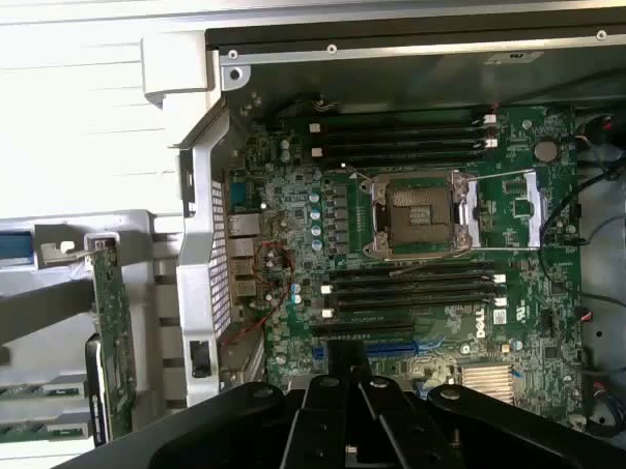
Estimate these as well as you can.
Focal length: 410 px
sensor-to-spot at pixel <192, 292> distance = 0.21 m
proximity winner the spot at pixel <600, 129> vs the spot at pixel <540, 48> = the spot at pixel <540, 48>
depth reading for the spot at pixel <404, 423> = 0.08 m
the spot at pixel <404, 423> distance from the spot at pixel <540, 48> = 0.21 m
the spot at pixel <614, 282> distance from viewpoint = 0.37 m
